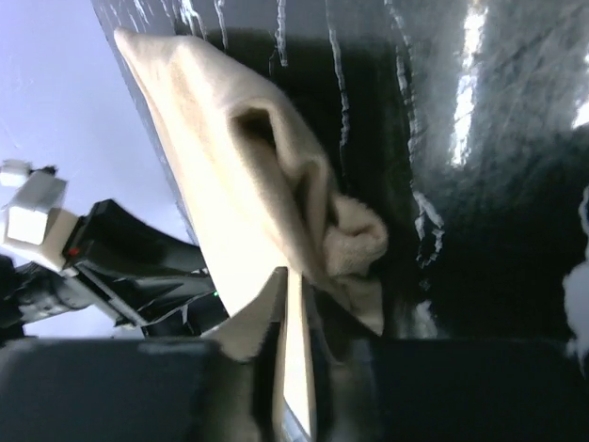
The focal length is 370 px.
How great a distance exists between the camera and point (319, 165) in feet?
0.363

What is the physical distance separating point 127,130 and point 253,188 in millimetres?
694

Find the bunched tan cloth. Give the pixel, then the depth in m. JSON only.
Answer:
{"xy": [238, 165], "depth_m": 0.128}

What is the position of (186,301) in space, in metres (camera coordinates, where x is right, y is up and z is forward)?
(-0.103, -0.077, 0.351)

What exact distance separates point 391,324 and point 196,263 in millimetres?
280

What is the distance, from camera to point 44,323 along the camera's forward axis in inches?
30.88

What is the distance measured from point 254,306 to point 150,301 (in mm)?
271

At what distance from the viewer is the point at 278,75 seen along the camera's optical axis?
12.1 cm

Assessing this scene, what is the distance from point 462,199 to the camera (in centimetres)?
7.3

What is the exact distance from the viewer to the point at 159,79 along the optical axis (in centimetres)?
19.4

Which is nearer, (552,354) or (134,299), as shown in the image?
(552,354)

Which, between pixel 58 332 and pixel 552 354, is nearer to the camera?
pixel 552 354

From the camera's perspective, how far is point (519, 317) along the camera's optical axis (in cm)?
7.2

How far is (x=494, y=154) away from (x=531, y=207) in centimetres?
1.1

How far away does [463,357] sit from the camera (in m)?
0.033

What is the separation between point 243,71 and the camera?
126mm

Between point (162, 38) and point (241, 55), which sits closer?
point (241, 55)

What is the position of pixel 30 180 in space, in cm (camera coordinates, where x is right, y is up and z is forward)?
(-19.5, 3.0, 27.2)
